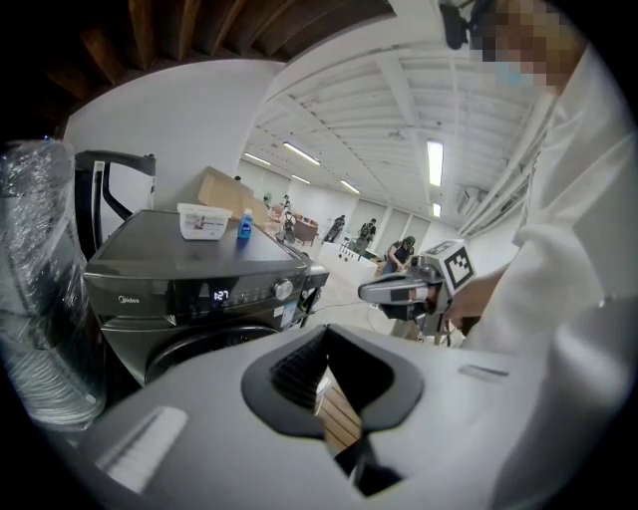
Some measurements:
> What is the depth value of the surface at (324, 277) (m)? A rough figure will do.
~1.34 meters.
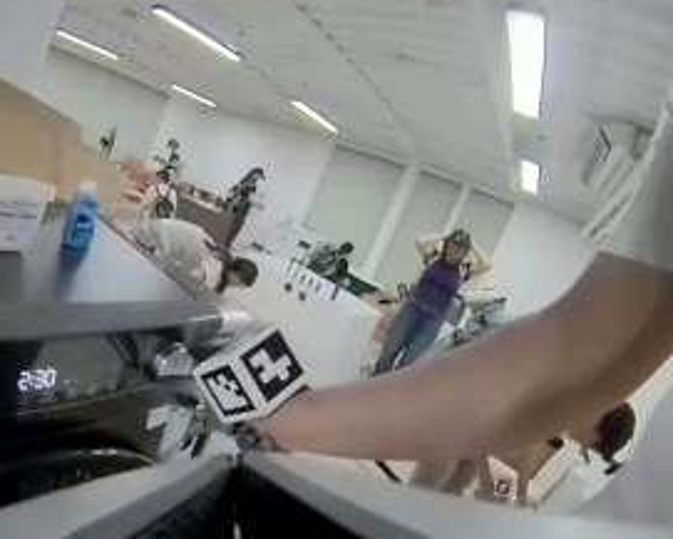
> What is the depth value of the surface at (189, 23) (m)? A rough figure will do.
~3.13 meters.
